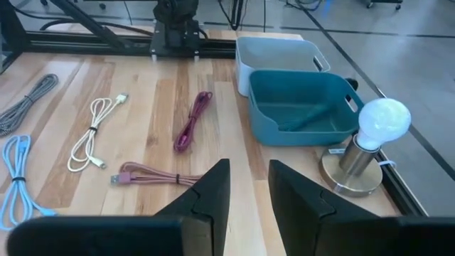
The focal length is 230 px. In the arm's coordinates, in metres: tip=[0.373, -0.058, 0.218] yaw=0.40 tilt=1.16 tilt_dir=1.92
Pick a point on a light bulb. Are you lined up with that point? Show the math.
Light bulb: pixel (384, 123)
Where the gripper would land if lowered vertically: below the picture
Gap right in the picture ≈ 0.198 m
Gap up in the picture ≈ 0.151 m
Picture right, in the arm's axes = (cos(yaw), sin(yaw)) = (cos(0.40), sin(0.40)) = (0.921, 0.389)
Picture up, in the arm's axes = (-sin(yaw), cos(yaw)) = (-0.389, 0.921)
Move = gap right · picture right + gap up · picture up = 0.198 · (0.921, 0.389) + 0.151 · (-0.389, 0.921) = (0.124, 0.216) m
Target = tip + move = (0.373, -0.058) + (0.124, 0.216) = (0.497, 0.158) m
Distance to move = √(0.124² + 0.216²) = 0.249 m
Lined up (within 0.02 m)? 0.249 ≥ 0.02, so no
